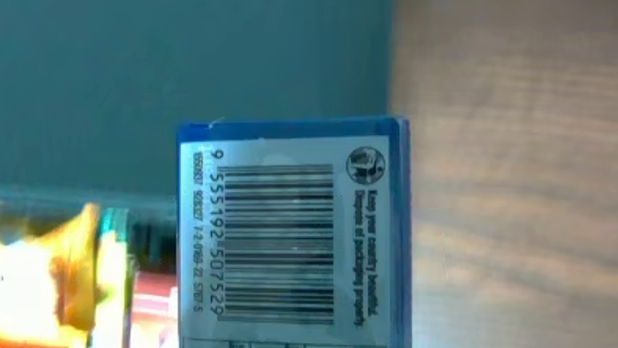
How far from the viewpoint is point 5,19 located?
0.715 feet

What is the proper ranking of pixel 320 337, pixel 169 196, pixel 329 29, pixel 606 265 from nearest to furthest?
pixel 320 337, pixel 169 196, pixel 329 29, pixel 606 265

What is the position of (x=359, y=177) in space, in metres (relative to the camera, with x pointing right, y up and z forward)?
(0.008, -0.001, 0.079)

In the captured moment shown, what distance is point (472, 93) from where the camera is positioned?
25.1cm

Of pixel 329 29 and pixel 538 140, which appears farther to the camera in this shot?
pixel 538 140

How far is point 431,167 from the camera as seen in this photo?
25.4cm

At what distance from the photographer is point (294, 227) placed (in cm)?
7.9

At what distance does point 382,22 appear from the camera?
20.8 cm

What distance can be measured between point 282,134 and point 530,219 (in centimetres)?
20.5

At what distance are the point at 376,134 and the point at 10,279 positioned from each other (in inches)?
7.50

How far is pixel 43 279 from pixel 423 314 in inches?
7.06

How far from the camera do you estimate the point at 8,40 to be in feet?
0.698

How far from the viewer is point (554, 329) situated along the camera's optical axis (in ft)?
0.827

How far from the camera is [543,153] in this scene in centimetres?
24.9

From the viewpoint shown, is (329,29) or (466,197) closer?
(329,29)

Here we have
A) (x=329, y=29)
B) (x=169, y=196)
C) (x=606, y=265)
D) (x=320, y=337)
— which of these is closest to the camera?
(x=320, y=337)

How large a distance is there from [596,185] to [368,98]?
0.131 metres

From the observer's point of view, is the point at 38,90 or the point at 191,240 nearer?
the point at 191,240

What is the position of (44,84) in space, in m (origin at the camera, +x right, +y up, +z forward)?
(-0.106, 0.036, 0.203)

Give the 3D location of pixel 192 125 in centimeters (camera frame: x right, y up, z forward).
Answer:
(-1.9, 0.8, 8.4)

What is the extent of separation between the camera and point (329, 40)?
205 millimetres

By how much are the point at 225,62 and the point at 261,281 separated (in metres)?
0.140

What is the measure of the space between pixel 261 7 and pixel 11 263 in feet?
0.485
